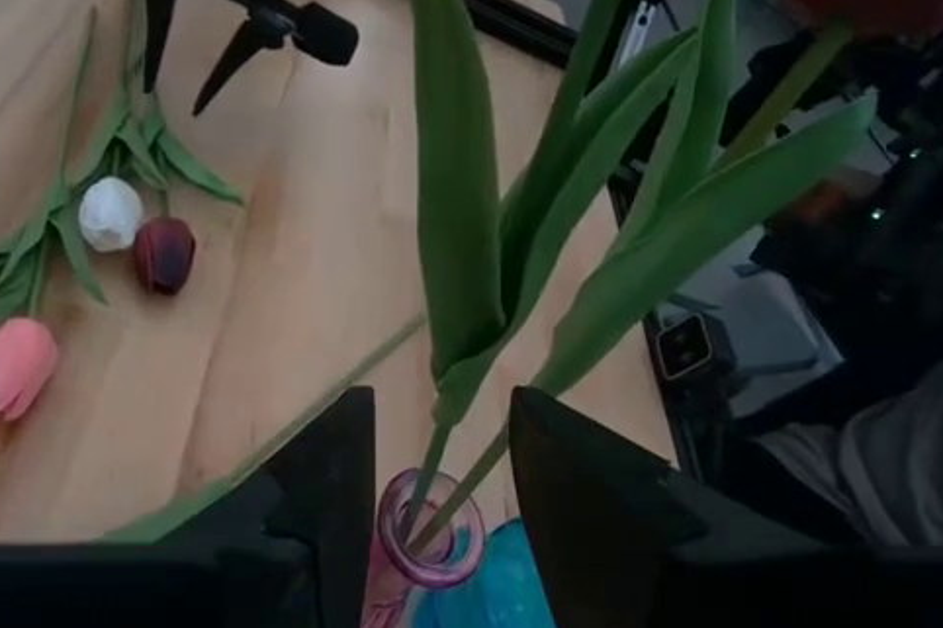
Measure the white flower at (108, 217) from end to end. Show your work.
Real size ≈ 4.2 cm
Endpoints: (94, 247), (126, 182)
Size in the image = √((126 − 94)² + (247 − 182)²) = 72 px
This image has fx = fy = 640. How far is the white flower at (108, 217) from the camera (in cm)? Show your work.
Depth = focal length × real size ÷ size in the image = 640 × 4.2 ÷ 72 = 37.3 cm
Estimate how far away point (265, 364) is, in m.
0.36
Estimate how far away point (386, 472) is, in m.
0.36
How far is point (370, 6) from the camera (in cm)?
65.4
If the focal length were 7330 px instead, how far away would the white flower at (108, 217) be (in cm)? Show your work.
Depth = focal length × real size ÷ size in the image = 7330 × 4.2 ÷ 72 = 427.6 cm
